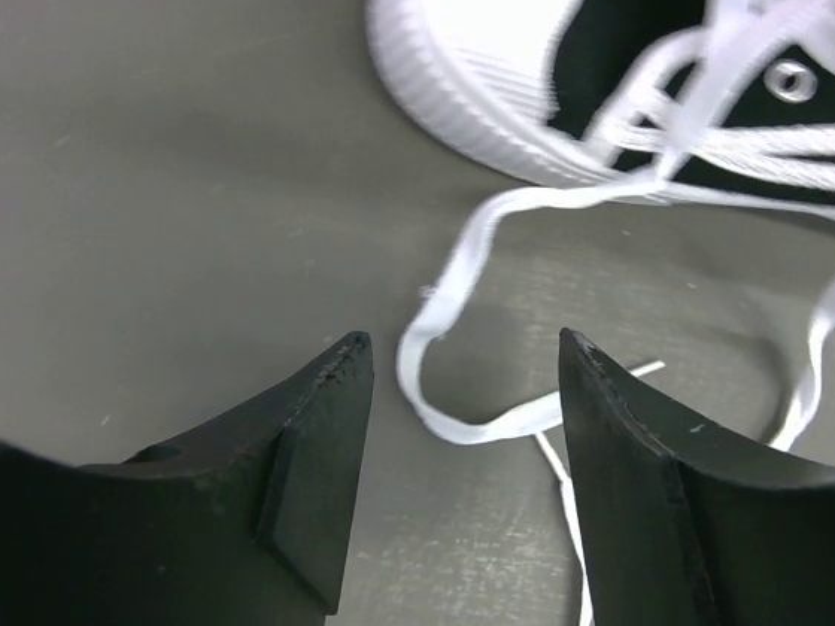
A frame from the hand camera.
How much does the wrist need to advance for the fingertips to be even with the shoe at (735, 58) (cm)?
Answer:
4.0 centimetres.
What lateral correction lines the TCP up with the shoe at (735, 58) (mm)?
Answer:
Right by 61 millimetres.
